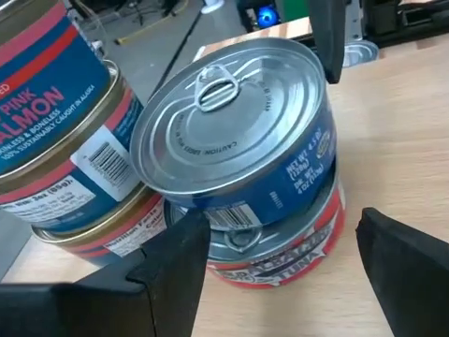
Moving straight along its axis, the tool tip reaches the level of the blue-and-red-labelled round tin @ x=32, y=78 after 7 millimetres.
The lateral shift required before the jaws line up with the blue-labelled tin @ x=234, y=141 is 16 millimetres left.
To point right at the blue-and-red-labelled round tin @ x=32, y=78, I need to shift 84 millimetres left and 50 millimetres up.
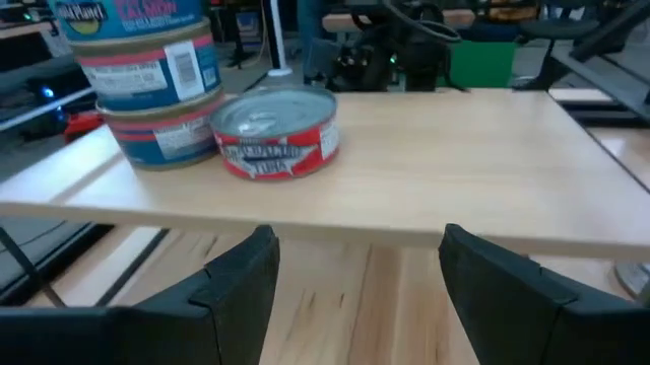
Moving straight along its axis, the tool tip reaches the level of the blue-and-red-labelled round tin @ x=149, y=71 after 96 millimetres.
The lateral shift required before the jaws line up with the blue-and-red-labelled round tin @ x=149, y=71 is 110 millimetres left.
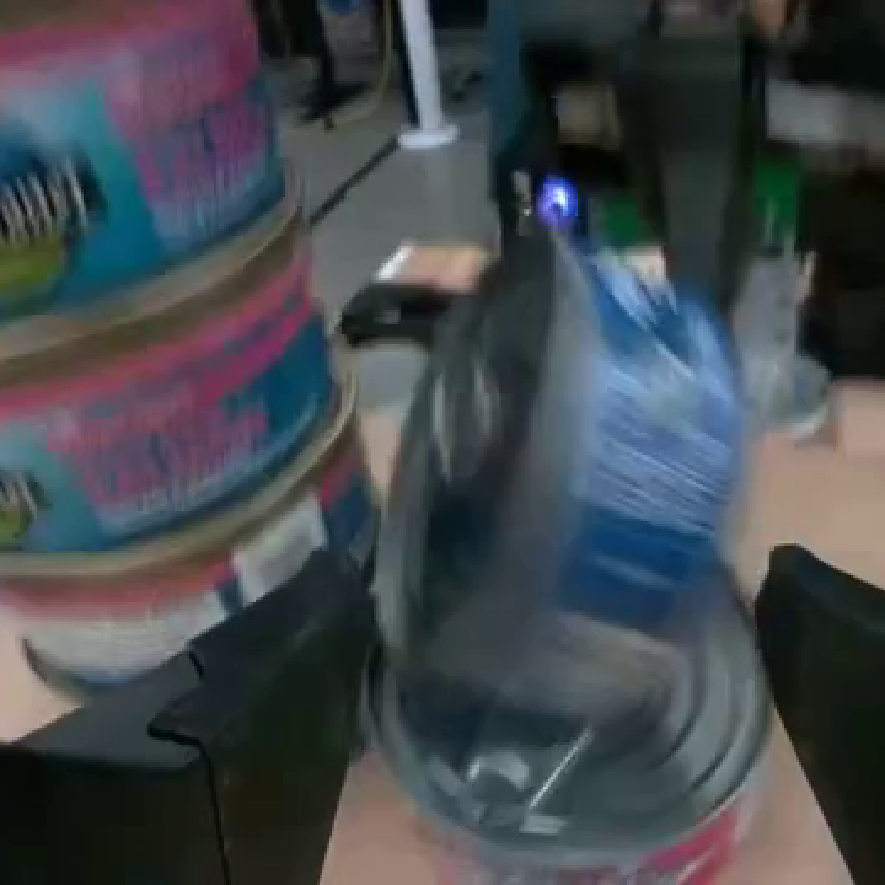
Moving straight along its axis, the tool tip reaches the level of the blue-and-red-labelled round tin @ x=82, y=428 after 12 millimetres.
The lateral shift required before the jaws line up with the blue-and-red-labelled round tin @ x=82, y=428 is 68 millimetres left.
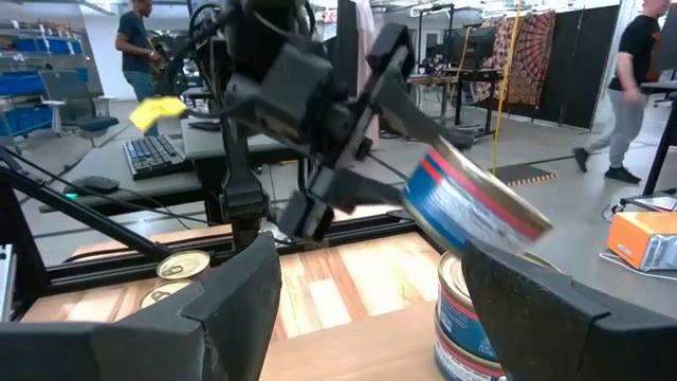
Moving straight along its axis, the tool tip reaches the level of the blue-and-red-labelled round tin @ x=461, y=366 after 80 millimetres.
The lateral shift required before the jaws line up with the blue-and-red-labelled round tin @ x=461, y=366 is 70 millimetres right.
